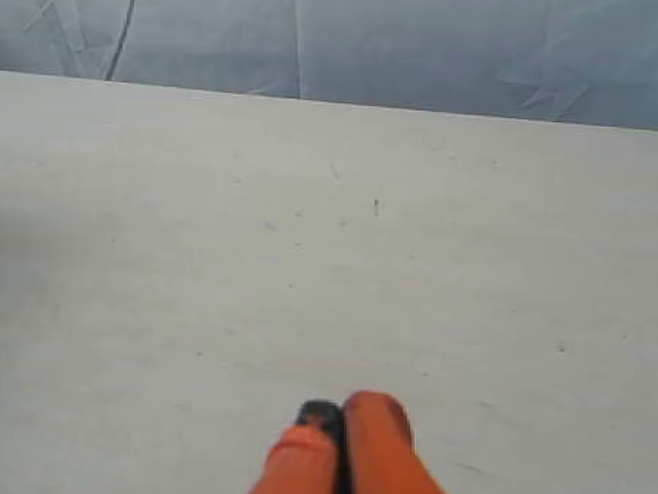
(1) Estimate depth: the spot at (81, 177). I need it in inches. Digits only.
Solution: 21.8
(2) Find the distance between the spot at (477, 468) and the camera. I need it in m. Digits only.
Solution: 0.332
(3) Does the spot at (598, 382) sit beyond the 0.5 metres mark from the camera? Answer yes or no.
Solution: No.
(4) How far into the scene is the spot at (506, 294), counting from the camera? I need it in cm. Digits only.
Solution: 44.2
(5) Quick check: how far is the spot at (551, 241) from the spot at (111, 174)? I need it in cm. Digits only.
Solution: 32.7
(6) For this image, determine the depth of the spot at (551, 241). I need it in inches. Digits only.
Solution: 19.4
